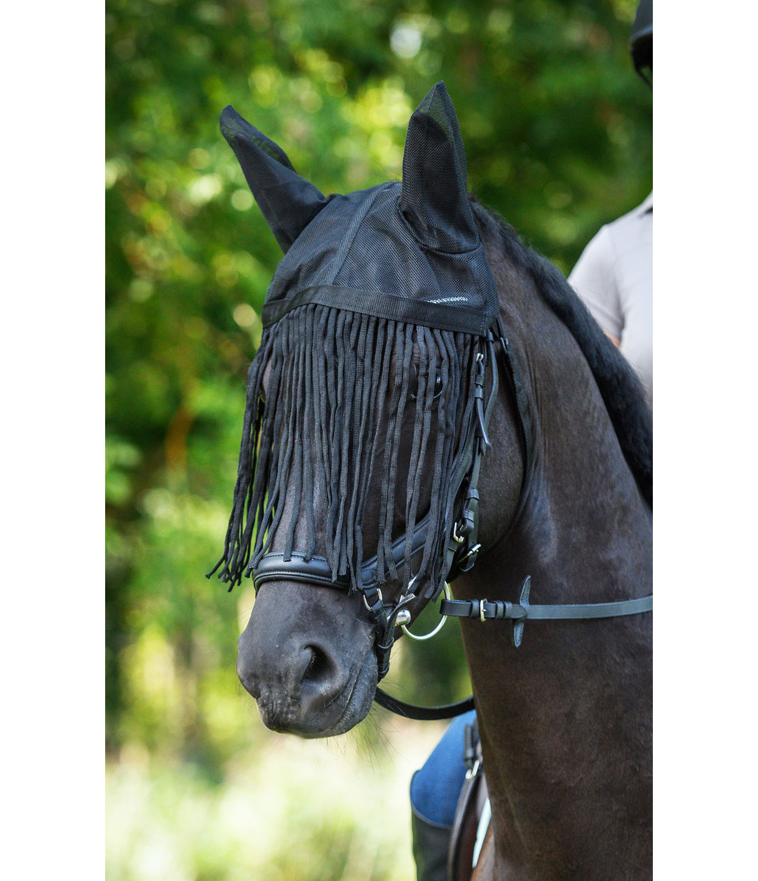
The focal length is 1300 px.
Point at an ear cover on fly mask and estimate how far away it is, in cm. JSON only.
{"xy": [436, 177], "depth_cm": 134.3}
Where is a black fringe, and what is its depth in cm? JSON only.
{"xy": [348, 441], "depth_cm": 131.1}
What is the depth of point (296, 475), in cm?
132.4
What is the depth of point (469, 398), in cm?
135.9
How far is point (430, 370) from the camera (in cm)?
132.7
